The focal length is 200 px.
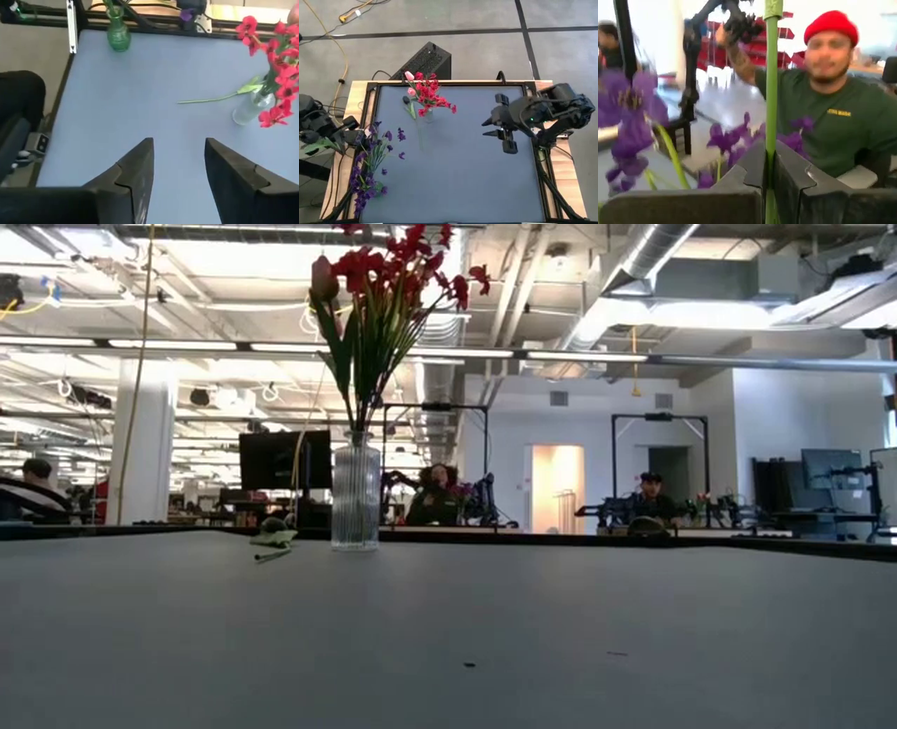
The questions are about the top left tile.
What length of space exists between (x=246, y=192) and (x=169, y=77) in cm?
57.6

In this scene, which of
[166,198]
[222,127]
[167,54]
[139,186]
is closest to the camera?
[139,186]

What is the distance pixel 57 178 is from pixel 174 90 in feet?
1.281

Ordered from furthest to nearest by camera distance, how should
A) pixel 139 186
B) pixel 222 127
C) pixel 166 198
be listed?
pixel 222 127 > pixel 166 198 > pixel 139 186

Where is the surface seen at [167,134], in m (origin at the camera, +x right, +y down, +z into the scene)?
(0.049, 0.061, 0.543)

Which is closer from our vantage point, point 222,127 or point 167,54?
point 222,127

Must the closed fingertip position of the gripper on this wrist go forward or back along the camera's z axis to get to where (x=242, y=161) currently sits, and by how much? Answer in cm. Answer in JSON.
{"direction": "back", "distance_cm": 3.4}

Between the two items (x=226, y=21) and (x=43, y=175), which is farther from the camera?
(x=226, y=21)

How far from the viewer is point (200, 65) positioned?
637mm

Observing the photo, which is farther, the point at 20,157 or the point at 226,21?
the point at 226,21

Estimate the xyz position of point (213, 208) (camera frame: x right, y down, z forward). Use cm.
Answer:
(15.1, 22.9, 46.3)

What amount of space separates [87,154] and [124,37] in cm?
36.0

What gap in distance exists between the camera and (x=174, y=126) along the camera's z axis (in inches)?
21.78

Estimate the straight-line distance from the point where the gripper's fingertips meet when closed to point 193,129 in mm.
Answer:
453

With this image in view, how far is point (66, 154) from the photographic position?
0.526m

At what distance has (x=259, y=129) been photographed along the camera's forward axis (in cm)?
54.3

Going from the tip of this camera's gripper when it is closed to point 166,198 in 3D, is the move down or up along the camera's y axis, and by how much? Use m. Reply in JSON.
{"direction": "down", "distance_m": 0.187}

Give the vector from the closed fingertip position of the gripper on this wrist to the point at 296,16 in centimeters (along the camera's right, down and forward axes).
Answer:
(20.3, -16.2, 17.8)

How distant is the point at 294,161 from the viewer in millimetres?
502

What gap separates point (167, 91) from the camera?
600 millimetres

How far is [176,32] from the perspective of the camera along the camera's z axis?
685 millimetres

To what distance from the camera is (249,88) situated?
1.913 ft

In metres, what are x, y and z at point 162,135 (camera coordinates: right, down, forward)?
(0.035, 0.063, 0.543)

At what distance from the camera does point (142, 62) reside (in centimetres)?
64.5

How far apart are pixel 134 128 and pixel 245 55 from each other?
0.437 metres

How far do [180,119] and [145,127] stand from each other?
10.0cm

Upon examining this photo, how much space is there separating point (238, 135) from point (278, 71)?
30.9 centimetres
